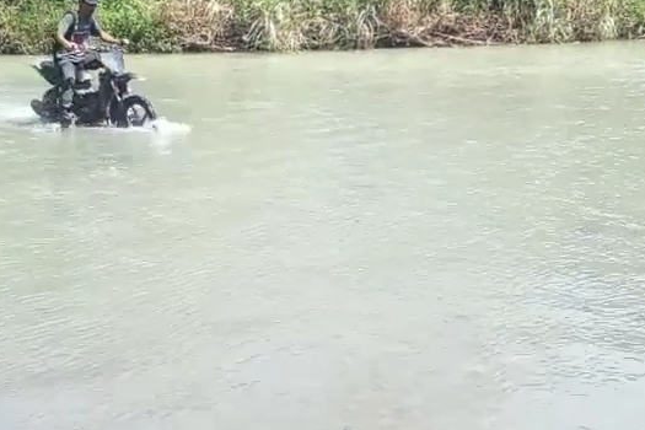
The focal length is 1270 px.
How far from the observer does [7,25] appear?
18.8m

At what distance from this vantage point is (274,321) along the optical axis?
598cm

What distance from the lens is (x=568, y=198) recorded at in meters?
8.42

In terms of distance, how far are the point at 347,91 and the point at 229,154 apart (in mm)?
3979

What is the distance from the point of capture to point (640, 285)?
642cm

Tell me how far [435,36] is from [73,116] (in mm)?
8673

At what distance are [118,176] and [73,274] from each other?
2640 millimetres

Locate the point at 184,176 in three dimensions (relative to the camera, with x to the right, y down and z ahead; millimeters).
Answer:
(-1007, -283, 9301)

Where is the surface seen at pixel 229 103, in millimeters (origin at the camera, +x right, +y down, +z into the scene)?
(-968, -1152, 13155)

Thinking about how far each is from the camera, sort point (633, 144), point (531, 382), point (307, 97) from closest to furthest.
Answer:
1. point (531, 382)
2. point (633, 144)
3. point (307, 97)

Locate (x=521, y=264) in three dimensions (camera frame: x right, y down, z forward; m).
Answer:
(1.08, 0.27, 6.85)

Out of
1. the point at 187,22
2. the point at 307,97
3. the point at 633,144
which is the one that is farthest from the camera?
the point at 187,22

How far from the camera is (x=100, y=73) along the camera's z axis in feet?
37.5

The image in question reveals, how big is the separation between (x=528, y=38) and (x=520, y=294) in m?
13.4

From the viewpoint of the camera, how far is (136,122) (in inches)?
451

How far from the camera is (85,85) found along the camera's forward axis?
1151cm

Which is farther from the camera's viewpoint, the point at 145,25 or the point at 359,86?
the point at 145,25

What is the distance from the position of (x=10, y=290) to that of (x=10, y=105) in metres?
7.09

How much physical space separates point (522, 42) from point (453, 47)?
114 centimetres

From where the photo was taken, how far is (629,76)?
14998 millimetres

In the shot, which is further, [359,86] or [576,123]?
[359,86]

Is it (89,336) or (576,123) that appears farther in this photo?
(576,123)

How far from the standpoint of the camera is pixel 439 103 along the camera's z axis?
12900 mm
